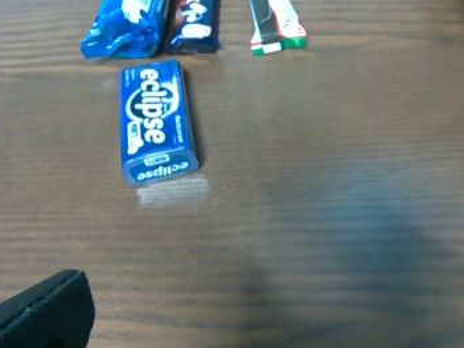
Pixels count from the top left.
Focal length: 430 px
Verify: TCP axis passes within 3.6cm of the blue Eclipse pack at 156,136. (Y/N)
N
